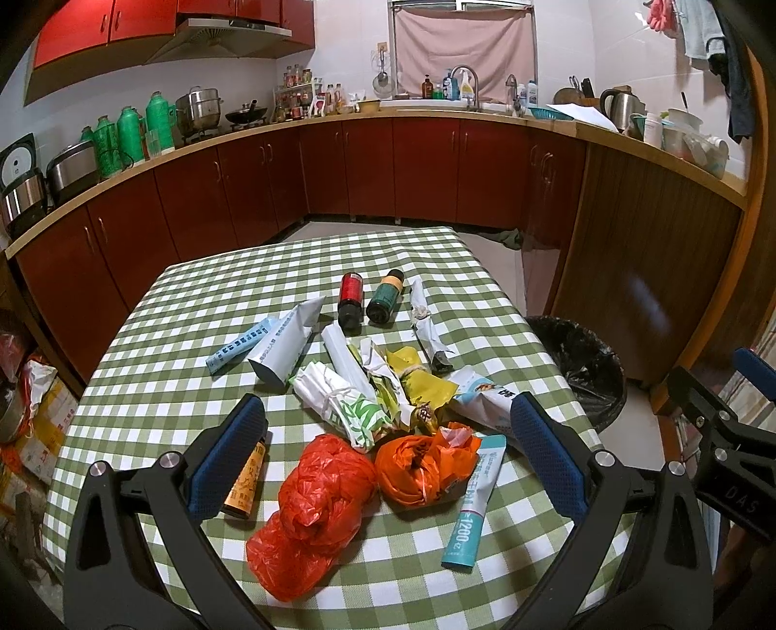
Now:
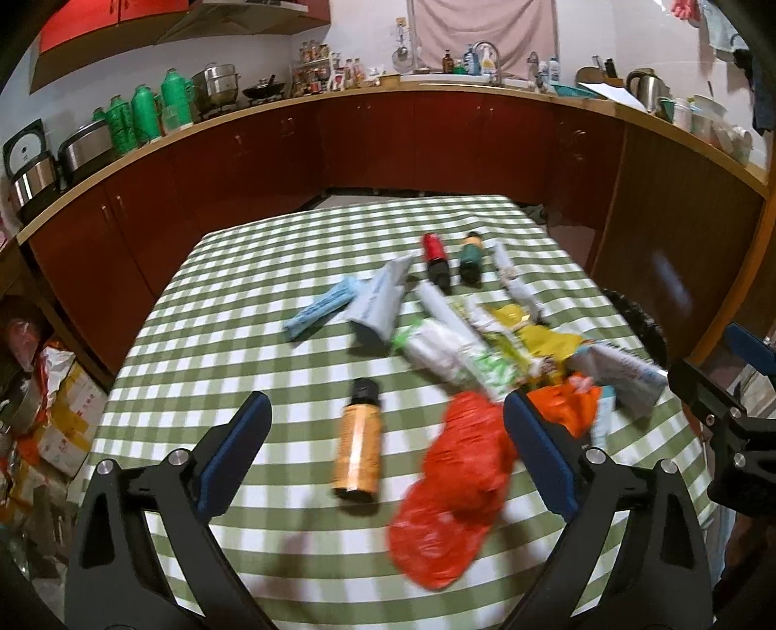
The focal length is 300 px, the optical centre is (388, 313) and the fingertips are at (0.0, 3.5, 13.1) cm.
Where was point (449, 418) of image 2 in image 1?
[302, 458]
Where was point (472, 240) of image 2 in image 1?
[390, 278]
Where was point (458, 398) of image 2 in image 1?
[315, 440]
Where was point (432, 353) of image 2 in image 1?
[311, 395]
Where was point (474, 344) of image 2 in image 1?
[350, 388]
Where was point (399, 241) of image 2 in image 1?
[326, 280]
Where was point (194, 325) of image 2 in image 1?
[144, 354]
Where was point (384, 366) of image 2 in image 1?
[280, 403]
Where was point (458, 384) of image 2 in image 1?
[332, 425]
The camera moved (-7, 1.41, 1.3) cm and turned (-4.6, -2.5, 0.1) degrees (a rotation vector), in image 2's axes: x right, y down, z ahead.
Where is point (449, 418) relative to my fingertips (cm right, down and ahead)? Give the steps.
In image 1: (302, 458)
Lens distortion: too large to triangulate
Depth by eye ≈ 13.8 cm
Right of the camera ≈ 3.0 cm
Down from the camera ≈ 5.1 cm
From the fingertips = (right, down, depth) − fingertips = (3.0, 5.1, 13.8) − (0.0, 3.5, 13.1) = (3.0, 1.6, 0.7) cm
Would closing now pinch that exact spot? maybe
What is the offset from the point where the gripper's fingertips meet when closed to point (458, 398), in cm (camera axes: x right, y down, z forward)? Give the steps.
In image 1: (315, 440)
Lens distortion: too large to triangulate
Depth by eye ≈ 14.8 cm
Right of the camera ≈ 3.6 cm
Down from the camera ≈ 4.4 cm
From the fingertips = (right, down, depth) − fingertips = (3.6, 4.4, 14.8) − (0.0, 3.5, 13.1) = (3.6, 0.9, 1.7) cm
Would closing now pinch that exact spot? maybe
